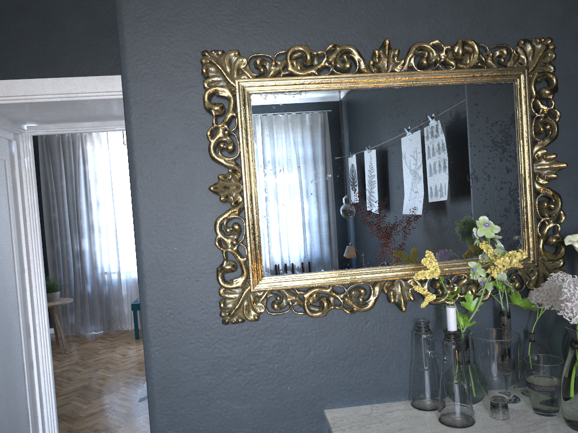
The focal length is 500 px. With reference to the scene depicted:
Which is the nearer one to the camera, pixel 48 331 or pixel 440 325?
pixel 440 325

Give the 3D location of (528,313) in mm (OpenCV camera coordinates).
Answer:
(736, 275, 1540)

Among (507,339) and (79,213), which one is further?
(79,213)

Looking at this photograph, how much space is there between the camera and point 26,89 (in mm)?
2408

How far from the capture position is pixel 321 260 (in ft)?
4.74

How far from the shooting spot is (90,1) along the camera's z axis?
2.46 metres

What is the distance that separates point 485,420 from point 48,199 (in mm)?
6727

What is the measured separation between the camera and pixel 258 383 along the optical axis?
1.46 m

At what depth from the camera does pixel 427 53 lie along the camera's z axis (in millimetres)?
1433

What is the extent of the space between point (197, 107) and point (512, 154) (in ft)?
3.08

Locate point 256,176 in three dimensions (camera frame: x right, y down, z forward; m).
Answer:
(-0.09, -0.14, 1.42)

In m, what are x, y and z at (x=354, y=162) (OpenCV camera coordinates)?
(0.19, -0.18, 1.45)

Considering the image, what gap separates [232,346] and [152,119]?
2.25 feet

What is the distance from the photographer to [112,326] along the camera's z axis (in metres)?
6.96

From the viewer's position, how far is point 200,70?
55.6 inches

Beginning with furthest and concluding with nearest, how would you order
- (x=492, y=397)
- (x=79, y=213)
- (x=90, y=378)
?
(x=79, y=213)
(x=90, y=378)
(x=492, y=397)

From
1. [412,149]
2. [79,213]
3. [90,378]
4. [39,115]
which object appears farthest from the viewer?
[79,213]

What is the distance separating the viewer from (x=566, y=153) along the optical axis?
1536mm

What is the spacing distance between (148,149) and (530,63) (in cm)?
115

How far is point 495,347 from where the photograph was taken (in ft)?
4.24

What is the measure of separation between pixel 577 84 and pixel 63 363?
564 cm

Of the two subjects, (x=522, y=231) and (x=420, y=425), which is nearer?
(x=420, y=425)

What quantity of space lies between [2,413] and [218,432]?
207 centimetres
